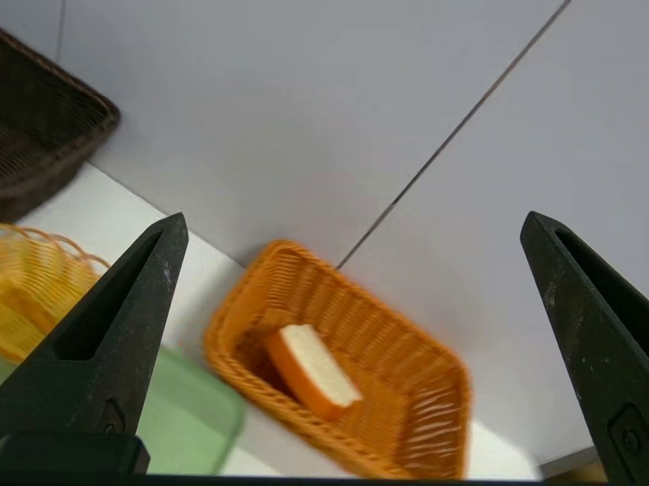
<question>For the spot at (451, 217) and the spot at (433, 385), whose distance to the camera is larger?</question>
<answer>spot at (433, 385)</answer>
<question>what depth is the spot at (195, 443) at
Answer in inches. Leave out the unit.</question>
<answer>16.1</answer>
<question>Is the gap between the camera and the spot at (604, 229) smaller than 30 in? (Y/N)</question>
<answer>Y.</answer>
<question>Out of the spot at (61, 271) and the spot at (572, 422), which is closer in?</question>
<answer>spot at (61, 271)</answer>
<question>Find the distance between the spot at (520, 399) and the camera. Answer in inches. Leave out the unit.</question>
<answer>22.1</answer>
